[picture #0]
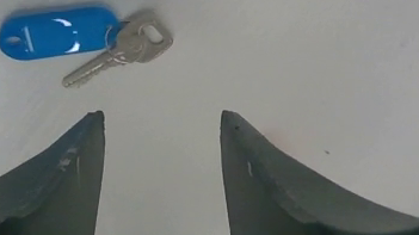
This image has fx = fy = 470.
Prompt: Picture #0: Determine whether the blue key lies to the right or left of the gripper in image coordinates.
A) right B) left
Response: B) left

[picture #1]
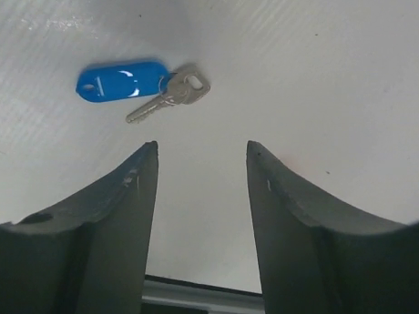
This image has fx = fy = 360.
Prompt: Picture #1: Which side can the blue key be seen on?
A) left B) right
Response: A) left

